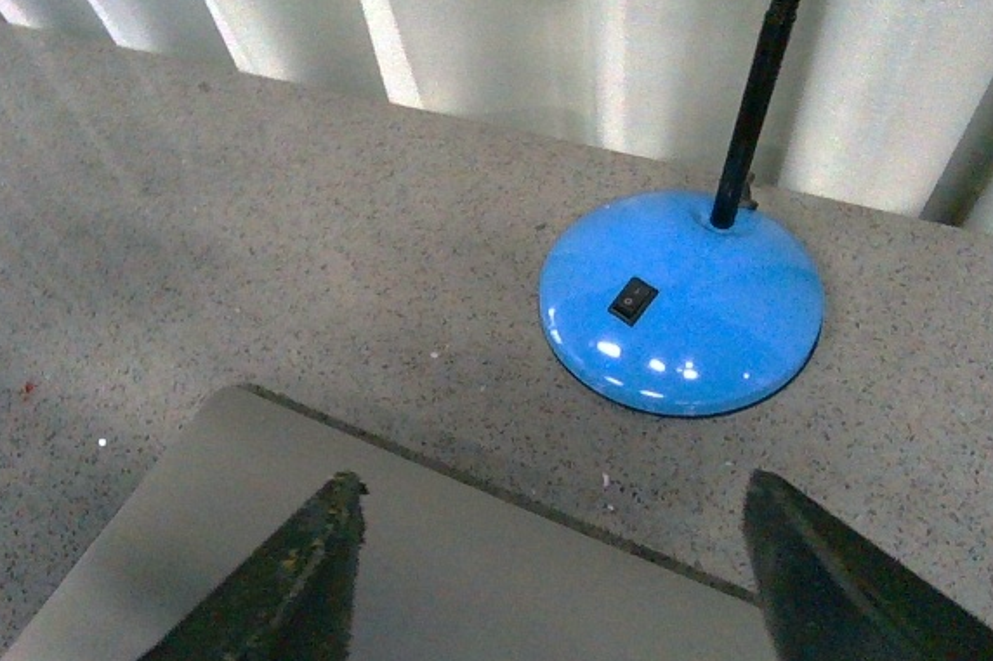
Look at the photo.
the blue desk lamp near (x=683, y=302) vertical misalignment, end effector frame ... Down 7.7 cm
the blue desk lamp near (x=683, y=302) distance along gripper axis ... 21.1 cm
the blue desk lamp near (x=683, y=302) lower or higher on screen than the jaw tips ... Higher
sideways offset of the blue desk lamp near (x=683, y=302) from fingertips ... Right 8.3 cm
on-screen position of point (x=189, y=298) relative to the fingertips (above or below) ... Above
